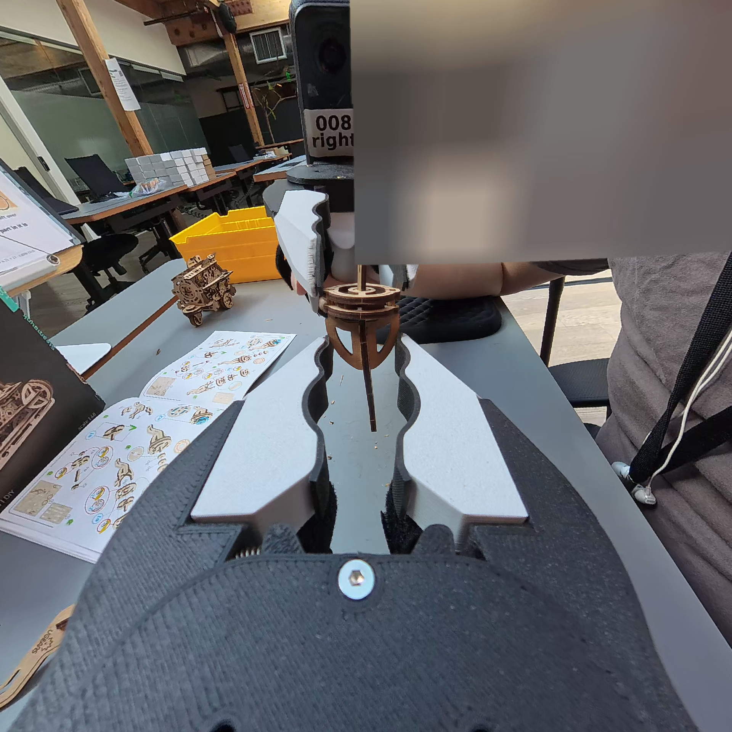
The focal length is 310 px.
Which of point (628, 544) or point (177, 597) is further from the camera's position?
point (628, 544)

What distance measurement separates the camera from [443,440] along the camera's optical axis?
0.080 m

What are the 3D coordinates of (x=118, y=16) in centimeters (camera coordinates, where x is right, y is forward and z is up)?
(-402.4, 499.9, 569.4)

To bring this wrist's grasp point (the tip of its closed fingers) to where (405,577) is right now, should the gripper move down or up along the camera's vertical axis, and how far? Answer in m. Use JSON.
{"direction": "down", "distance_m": 0.049}

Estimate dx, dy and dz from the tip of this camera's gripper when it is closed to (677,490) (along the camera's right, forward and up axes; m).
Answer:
(0.238, 0.082, -0.109)

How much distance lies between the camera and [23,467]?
0.281 metres

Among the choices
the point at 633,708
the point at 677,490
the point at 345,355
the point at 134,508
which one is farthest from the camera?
the point at 677,490

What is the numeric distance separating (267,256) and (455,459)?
60.0 centimetres

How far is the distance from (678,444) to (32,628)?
0.449 meters

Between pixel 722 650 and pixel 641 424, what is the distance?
0.529 ft

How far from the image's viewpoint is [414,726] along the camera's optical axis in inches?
1.46

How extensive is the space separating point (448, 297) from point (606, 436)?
24.4 centimetres

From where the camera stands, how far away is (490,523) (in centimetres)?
6.2

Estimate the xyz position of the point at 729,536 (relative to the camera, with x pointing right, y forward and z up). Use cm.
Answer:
(23.6, 19.9, -11.1)

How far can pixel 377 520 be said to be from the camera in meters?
0.223

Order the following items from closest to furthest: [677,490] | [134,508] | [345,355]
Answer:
[134,508] → [345,355] → [677,490]

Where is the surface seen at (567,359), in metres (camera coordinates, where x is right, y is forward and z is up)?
(0.924, 1.411, 0.029)

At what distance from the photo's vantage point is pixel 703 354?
0.201 m

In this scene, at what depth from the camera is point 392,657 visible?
42 mm

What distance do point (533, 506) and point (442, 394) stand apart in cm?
3.9

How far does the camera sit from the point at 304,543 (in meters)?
0.212

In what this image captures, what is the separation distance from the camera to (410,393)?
0.100m

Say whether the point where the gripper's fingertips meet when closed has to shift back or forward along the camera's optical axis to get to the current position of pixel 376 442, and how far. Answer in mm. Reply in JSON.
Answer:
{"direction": "forward", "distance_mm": 125}

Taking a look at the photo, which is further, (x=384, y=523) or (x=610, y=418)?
(x=610, y=418)

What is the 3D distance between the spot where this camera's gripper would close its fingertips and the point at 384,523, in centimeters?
14.5

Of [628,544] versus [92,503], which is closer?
[628,544]

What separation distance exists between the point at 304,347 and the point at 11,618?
0.323m
